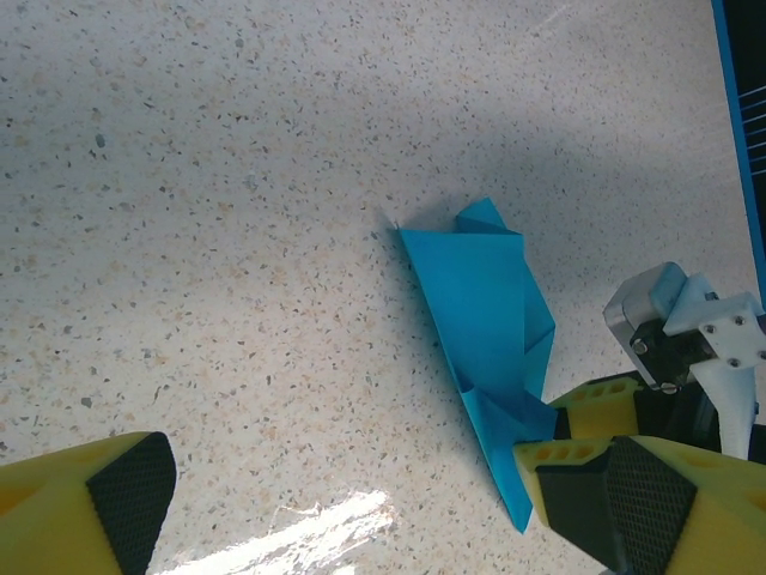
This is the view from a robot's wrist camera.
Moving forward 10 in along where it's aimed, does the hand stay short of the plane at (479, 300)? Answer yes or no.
No.
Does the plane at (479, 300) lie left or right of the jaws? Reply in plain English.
For alignment with the plane at (479, 300), the direction of travel is right.
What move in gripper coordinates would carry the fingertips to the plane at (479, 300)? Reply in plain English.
In the gripper frame, the offset from the fingertips to the plane at (479, 300) is 2.0 in to the right, 2.3 in down and 6.9 in forward.
